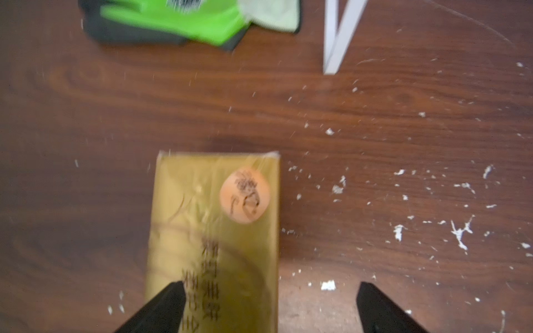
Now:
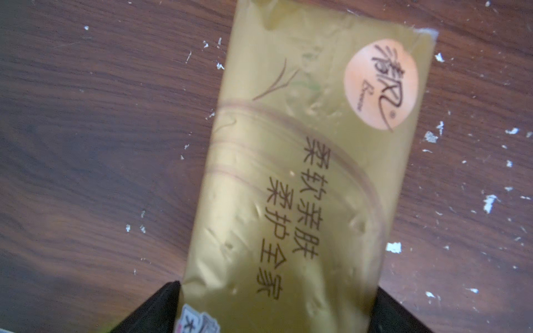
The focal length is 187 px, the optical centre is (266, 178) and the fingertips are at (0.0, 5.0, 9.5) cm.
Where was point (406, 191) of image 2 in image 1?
[327, 237]
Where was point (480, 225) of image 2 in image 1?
[396, 252]
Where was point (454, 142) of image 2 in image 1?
[357, 189]
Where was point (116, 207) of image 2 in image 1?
[100, 293]
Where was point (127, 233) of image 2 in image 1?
[109, 314]
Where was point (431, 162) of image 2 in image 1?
[343, 208]
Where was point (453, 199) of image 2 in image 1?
[368, 235]
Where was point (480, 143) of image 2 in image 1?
[377, 186]
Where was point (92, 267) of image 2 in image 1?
out of view
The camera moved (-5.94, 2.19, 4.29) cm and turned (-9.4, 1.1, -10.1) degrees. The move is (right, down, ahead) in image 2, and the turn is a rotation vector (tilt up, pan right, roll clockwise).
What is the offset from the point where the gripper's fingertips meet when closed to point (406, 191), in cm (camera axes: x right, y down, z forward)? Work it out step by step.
Same point in image 1: (327, 237)
Lens distortion: small
Without the rotation = (327, 237) rotated by (9.4, -1.1, 10.1) degrees = (313, 213)
Shift in x = 313 - 406 = -93 px
Pixels from centre = 313 - 266 = 47 px
Depth = (focal length × move right - pixels from centre × move ahead) / shift = (187 × (-5.94) - 47 × 4.29) / (-93) = (-1110.78 - 201.63) / (-93) = -1312.41 / (-93) = 14.1 cm
Right of the camera = (x - centre x) × depth / focal length = (406 - 266) × 14.1 / 187 = 10.6 cm
Down from the camera = (y - centre y) × depth / focal length = (191 - 178) × 14.1 / 187 = 1.0 cm
From the fingertips = (right, down, depth) - fingertips = (10.6, 1.0, 14.1) - (0.0, 5.0, 9.5) = (10.6, -4.0, 4.6) cm
Between the fingers? no
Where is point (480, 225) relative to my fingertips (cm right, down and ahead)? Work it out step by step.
Same point in image 1: (396, 252)
Lens distortion: small
Without the rotation = (396, 252) rotated by (9.4, -1.1, 10.1) degrees = (372, 237)
Shift in x = 372 - 480 = -108 px
Pixels from centre = 372 - 266 = 106 px
Depth = (focal length × move right - pixels from centre × move ahead) / shift = (187 × (-5.94) - 106 × 4.29) / (-108) = (-1110.78 - 454.74) / (-108) = -1565.52 / (-108) = 14.5 cm
Right of the camera ≈ 16.7 cm
Down from the camera ≈ 3.3 cm
From the fingertips = (right, down, depth) - fingertips = (16.7, 3.3, 14.5) - (0.0, 5.0, 9.5) = (16.7, -1.7, 5.0) cm
Between the fingers? no
